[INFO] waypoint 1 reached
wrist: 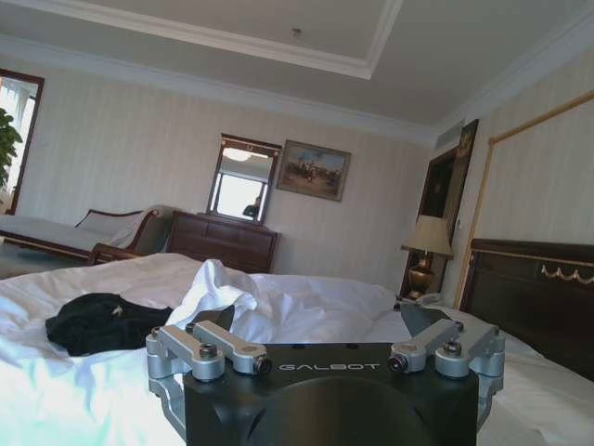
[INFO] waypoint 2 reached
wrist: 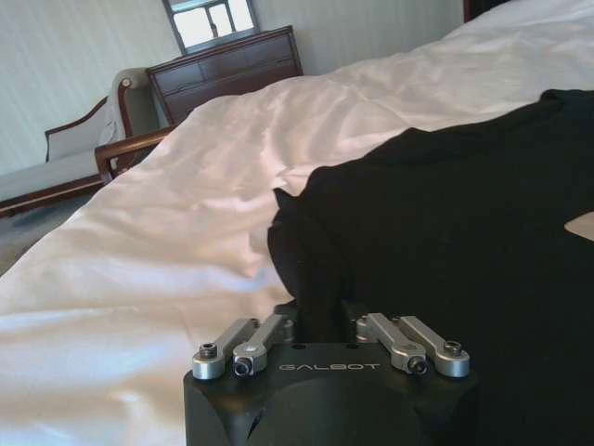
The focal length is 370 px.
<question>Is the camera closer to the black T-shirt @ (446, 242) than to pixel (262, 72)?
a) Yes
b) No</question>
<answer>a) Yes</answer>
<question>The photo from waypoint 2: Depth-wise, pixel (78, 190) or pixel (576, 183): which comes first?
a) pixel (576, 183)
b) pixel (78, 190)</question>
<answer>a) pixel (576, 183)</answer>
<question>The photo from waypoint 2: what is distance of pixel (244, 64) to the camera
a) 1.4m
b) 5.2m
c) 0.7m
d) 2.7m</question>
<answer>d) 2.7m</answer>
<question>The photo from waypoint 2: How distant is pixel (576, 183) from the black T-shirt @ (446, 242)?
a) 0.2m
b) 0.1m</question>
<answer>b) 0.1m</answer>
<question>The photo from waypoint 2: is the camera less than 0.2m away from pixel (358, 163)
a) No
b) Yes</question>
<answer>a) No</answer>
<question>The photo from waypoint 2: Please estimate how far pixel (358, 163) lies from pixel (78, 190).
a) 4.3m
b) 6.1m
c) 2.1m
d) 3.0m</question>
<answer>d) 3.0m</answer>
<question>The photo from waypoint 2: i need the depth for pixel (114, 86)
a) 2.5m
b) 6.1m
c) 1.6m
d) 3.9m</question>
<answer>a) 2.5m</answer>
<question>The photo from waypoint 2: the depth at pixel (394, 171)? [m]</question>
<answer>0.3m</answer>
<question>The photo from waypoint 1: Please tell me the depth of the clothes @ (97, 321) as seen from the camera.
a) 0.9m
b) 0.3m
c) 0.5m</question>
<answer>a) 0.9m</answer>
